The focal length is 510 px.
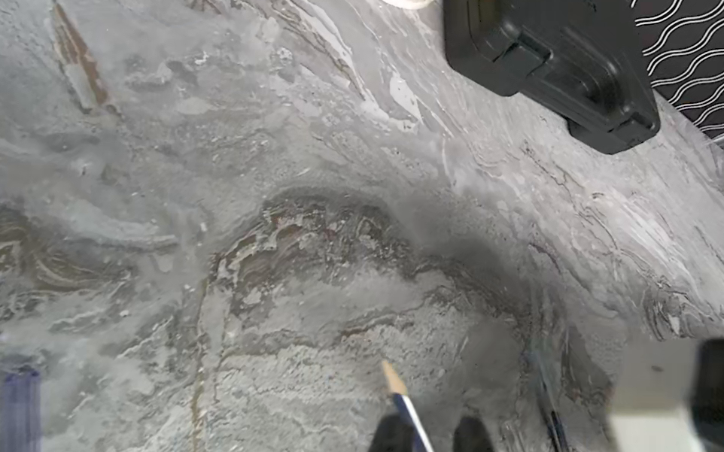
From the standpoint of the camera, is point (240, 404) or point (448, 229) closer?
point (240, 404)

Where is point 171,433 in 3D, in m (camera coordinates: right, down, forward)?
(-0.069, 0.072, 0.214)

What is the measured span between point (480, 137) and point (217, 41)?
19.8 centimetres

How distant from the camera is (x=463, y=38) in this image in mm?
357

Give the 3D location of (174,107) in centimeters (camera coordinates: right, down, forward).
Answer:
(-8.5, -5.3, 24.7)

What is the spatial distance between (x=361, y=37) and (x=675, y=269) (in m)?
0.413

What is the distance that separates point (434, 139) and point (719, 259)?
0.479 meters

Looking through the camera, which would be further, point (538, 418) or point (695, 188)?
point (695, 188)

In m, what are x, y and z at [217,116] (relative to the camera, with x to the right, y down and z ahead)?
(-0.069, -0.052, 0.258)

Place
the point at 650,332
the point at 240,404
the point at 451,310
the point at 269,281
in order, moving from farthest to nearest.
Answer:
1. the point at 650,332
2. the point at 451,310
3. the point at 269,281
4. the point at 240,404

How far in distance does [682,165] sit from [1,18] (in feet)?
2.249

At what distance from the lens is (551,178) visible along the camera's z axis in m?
0.416

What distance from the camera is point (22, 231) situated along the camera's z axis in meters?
0.204

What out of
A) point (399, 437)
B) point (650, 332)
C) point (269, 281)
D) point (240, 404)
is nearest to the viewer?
point (399, 437)

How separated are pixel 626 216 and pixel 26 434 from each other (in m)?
0.474

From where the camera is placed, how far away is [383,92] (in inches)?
12.89

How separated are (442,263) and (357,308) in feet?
0.229

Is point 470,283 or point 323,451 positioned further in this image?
point 470,283

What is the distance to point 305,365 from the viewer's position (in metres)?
0.249

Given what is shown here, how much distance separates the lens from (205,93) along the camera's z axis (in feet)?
0.843

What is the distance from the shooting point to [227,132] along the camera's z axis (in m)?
0.259

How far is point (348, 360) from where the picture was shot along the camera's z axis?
263 mm

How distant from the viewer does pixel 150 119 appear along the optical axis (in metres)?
0.239
